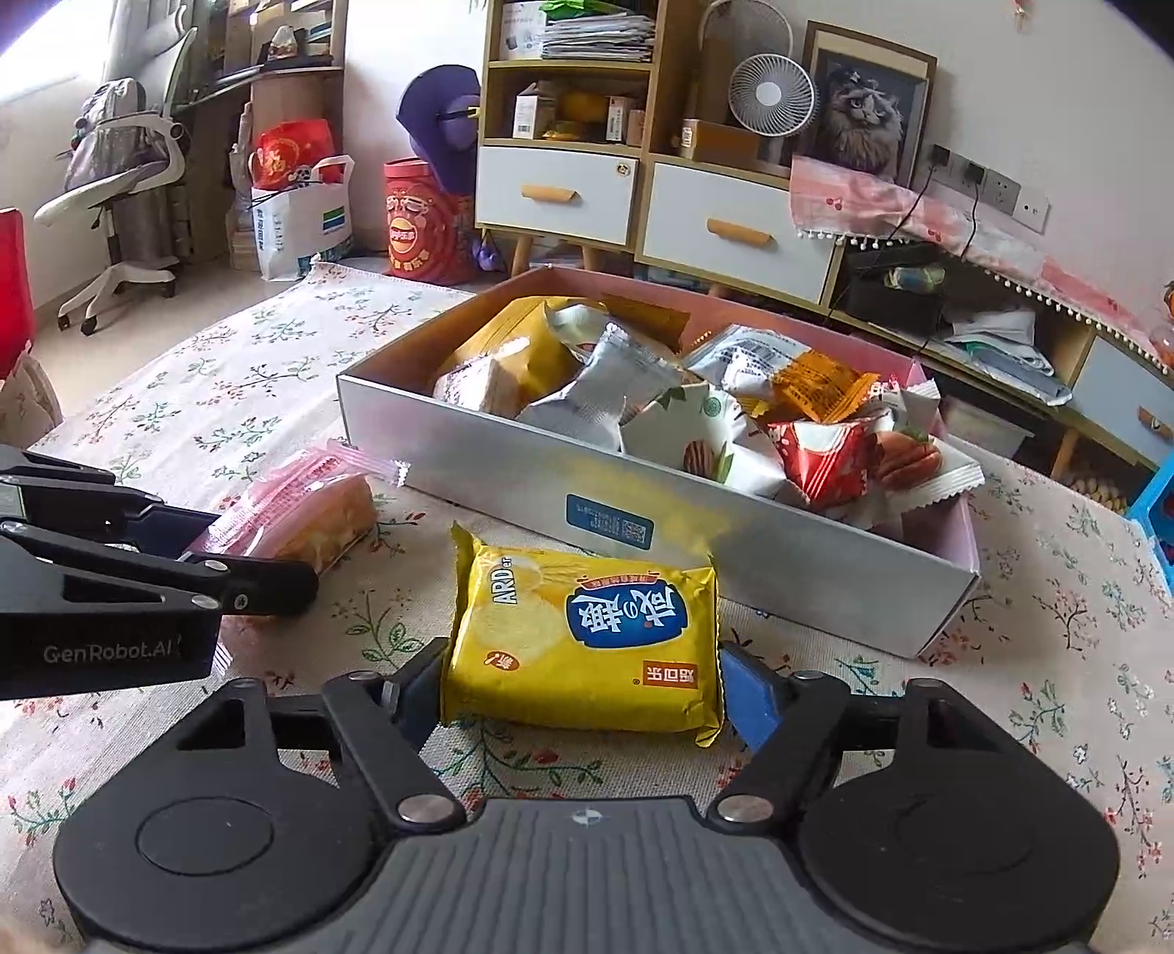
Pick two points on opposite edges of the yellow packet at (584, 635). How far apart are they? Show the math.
Actual size ≈ 6.5 cm
Endpoints: (453, 624), (717, 648)
Apparent size = √((717 - 453)² + (648 - 624)²) = 265 px
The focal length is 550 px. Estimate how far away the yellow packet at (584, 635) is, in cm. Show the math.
Distance from the camera = focal length · actual size / apparent size = 550 · 6.5 / 265 = 13.5 cm
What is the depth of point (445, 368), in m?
0.248
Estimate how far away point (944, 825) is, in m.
0.045
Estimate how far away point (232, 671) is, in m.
0.147
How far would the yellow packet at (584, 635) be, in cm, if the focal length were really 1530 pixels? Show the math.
Distance from the camera = focal length · actual size / apparent size = 1530 · 6.5 / 265 = 37.5 cm
